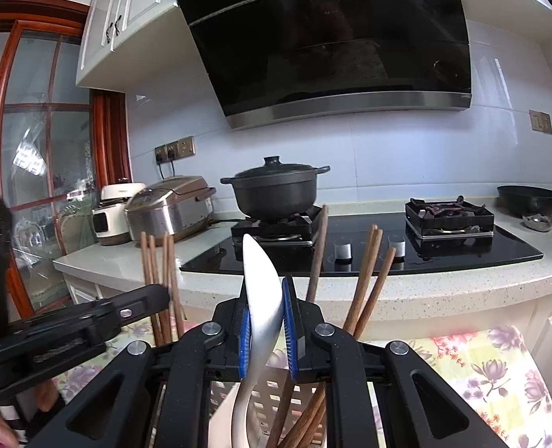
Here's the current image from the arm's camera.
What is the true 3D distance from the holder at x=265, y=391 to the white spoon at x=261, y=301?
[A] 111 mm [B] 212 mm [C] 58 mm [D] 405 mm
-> [A] 111 mm
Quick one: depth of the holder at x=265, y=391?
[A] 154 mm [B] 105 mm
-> [A] 154 mm
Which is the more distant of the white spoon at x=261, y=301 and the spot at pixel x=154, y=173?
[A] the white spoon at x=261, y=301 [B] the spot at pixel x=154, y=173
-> [B] the spot at pixel x=154, y=173
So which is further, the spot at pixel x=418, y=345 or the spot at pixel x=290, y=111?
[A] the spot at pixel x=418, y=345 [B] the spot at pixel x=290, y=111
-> [B] the spot at pixel x=290, y=111
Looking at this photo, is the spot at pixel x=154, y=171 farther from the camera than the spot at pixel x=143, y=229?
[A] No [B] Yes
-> [B] Yes
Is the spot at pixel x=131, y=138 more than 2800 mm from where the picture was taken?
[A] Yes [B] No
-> [B] No
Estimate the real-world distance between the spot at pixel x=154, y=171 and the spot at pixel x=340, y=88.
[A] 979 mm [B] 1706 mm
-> [A] 979 mm
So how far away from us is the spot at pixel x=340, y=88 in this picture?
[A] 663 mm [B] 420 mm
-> [A] 663 mm
